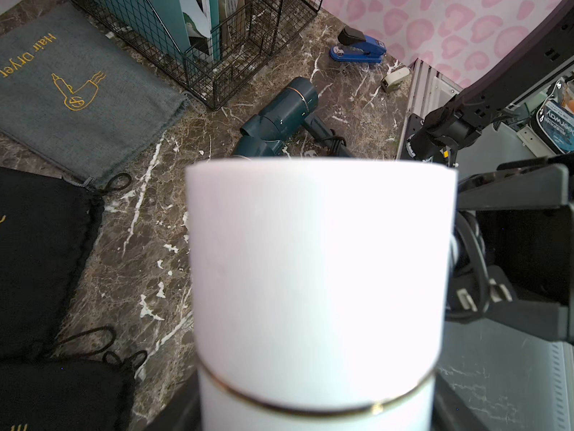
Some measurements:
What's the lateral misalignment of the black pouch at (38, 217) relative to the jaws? Should be 34.7 cm left.
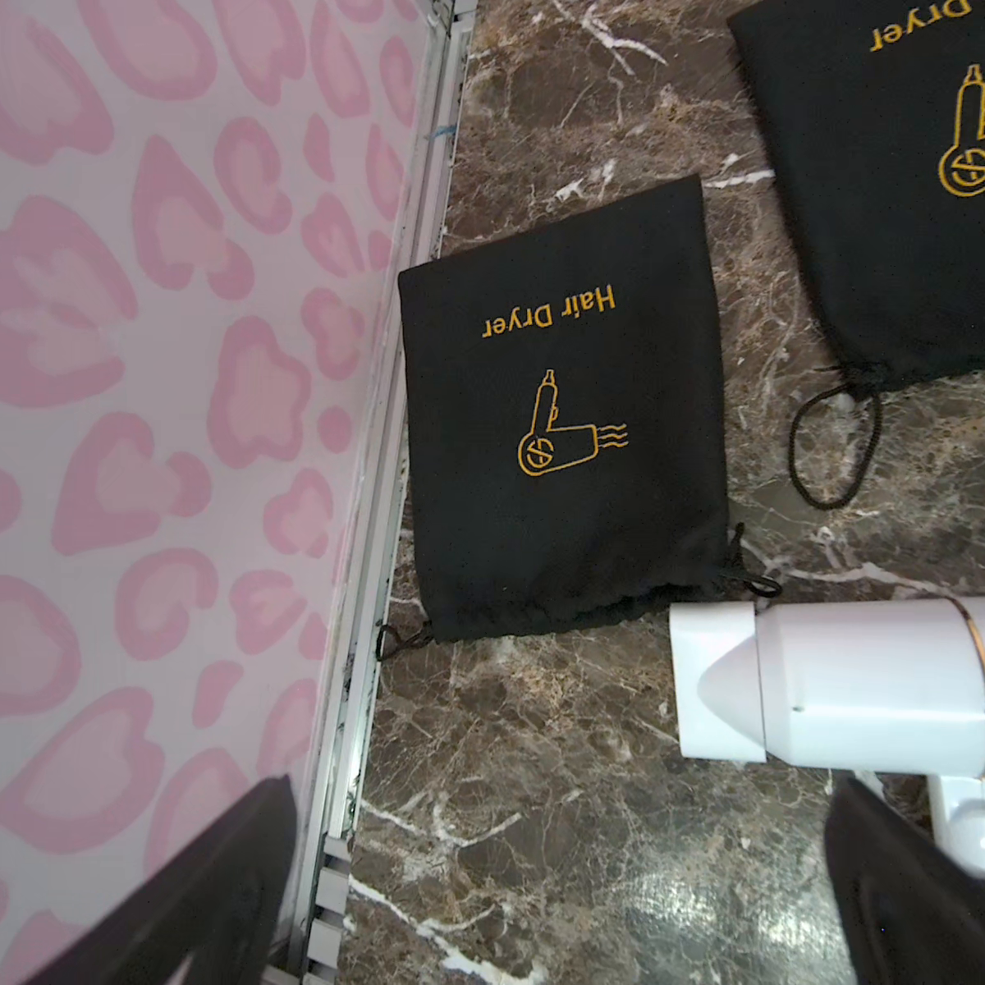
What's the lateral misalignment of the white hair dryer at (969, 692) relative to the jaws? Should be 15.3 cm right.
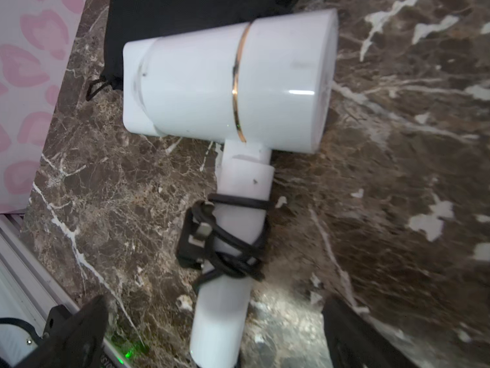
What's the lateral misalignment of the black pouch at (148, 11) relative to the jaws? Should be 7.4 cm left.
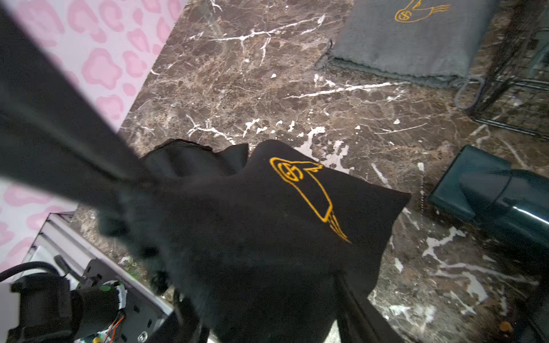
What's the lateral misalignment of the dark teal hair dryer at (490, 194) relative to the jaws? Should be 20.5 cm right.
